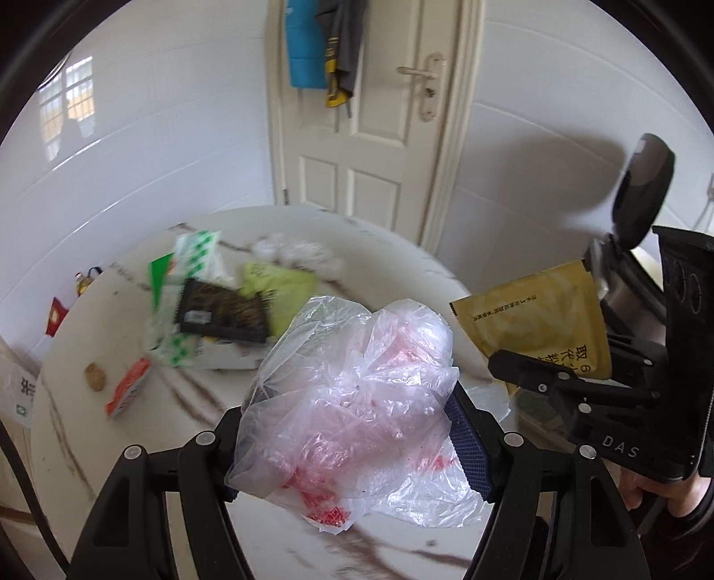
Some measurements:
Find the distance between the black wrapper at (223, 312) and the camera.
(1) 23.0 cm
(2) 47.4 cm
1
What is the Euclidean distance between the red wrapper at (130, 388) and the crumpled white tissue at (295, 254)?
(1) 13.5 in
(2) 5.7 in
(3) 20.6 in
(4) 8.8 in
4
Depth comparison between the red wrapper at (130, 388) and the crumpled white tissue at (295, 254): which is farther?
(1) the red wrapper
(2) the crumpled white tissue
2
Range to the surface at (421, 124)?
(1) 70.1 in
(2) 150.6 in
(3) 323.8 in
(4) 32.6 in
4
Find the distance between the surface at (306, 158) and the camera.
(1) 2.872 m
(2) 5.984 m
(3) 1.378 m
3
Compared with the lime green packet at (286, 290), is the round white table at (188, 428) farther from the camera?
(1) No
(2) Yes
1
